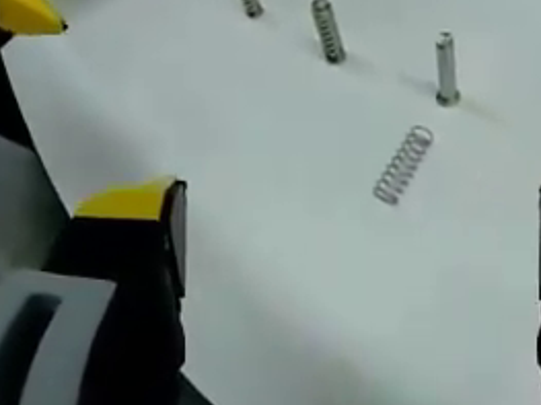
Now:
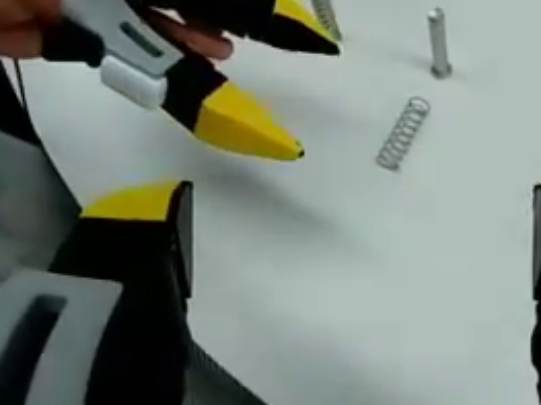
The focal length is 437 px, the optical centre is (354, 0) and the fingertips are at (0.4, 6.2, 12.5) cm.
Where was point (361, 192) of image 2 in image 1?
[359, 222]
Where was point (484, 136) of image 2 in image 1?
[490, 170]
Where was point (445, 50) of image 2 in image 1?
[453, 77]
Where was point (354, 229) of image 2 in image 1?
[353, 260]
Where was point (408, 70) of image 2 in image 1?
[412, 96]
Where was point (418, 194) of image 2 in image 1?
[419, 229]
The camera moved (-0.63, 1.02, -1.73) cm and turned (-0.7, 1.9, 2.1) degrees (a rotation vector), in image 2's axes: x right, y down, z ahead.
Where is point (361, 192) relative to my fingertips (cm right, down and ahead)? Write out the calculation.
Same point in image 1: (359, 222)
Lens distortion: too large to triangulate
Estimated depth ≈ 25.4 cm
Right of the camera ≈ 0.4 cm
Down from the camera ≈ 12.0 cm
From the fingertips = (right, down, depth) - fingertips = (0.4, 12.0, 25.4) - (0.4, 6.2, 12.5) = (0.0, 5.8, 12.9) cm
Between the fingers? no
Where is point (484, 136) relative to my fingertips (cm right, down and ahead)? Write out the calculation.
Same point in image 1: (490, 170)
Lens distortion: too large to triangulate
Estimated depth ≈ 26.7 cm
Right of the camera ≈ 8.5 cm
Down from the camera ≈ 8.9 cm
From the fingertips = (right, down, depth) - fingertips = (8.5, 8.9, 26.7) - (0.4, 6.2, 12.5) = (8.1, 2.7, 14.2) cm
Between the fingers? no
